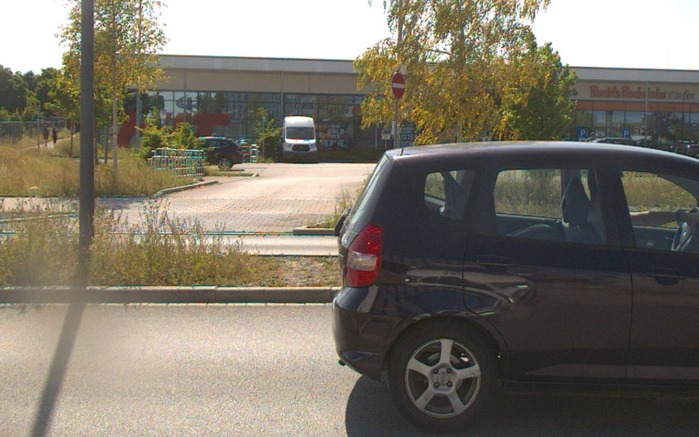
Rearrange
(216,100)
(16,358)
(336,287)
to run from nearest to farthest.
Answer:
(336,287) < (16,358) < (216,100)

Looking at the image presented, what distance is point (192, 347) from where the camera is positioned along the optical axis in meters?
7.08

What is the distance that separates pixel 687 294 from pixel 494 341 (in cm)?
106

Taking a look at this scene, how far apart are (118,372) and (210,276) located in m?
2.92

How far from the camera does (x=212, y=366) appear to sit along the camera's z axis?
6602 millimetres

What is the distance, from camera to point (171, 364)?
662 cm

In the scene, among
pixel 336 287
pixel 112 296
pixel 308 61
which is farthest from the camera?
pixel 308 61

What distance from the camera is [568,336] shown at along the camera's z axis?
503 centimetres

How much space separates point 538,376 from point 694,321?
2.90 feet

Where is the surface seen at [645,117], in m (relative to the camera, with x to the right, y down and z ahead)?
(20.87, -6.76, 65.29)

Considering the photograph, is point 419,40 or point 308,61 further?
point 308,61

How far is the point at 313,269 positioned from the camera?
5107mm

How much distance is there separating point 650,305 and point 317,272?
5.88ft

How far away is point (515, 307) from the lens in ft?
16.5

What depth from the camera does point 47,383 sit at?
6.12m

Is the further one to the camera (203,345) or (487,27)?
(487,27)

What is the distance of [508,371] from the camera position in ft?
16.6

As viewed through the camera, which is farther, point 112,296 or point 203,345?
point 112,296

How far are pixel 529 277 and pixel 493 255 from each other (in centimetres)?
22

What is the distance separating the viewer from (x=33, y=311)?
8.37 m

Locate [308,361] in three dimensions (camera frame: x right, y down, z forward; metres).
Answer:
(-0.21, 0.72, 5.06)

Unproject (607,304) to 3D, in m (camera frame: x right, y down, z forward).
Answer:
(1.38, 0.44, 5.01)

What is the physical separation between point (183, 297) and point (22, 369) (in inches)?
90.5
